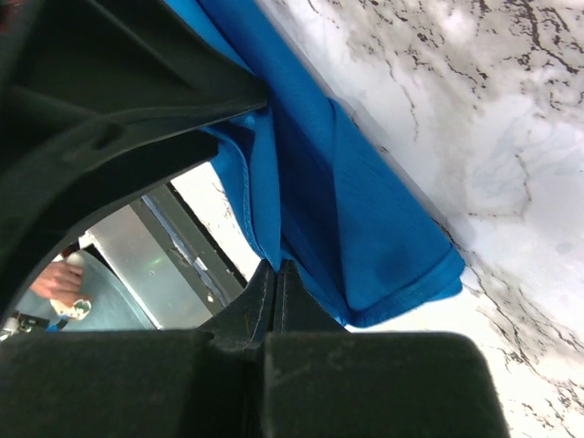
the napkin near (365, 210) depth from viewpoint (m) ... 0.140
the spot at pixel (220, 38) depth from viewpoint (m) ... 0.149
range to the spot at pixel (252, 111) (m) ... 0.146
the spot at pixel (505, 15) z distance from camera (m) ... 0.092
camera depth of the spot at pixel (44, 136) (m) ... 0.079
